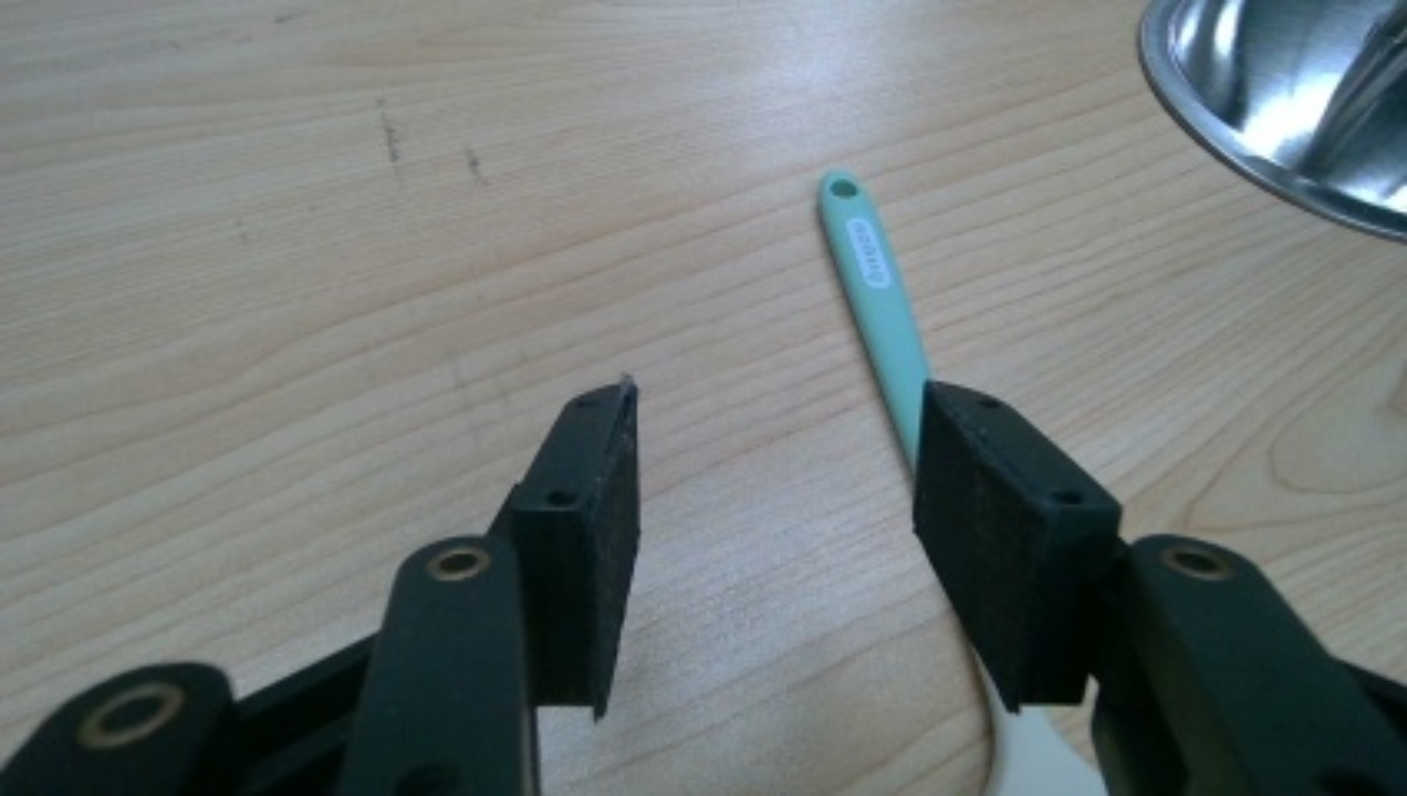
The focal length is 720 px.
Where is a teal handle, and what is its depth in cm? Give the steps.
Location: (861, 253)
Edges: (857, 326), (910, 306)
Apparent span = √((910 − 857)² + (326 − 306)²) = 57 px
Physical span ≈ 1.4 cm
Depth = focal length × physical span / apparent span = 720 × 1.4 / 57 = 17.7 cm
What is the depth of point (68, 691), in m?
0.134
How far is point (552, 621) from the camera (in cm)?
7.3
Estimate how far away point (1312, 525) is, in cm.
16.0
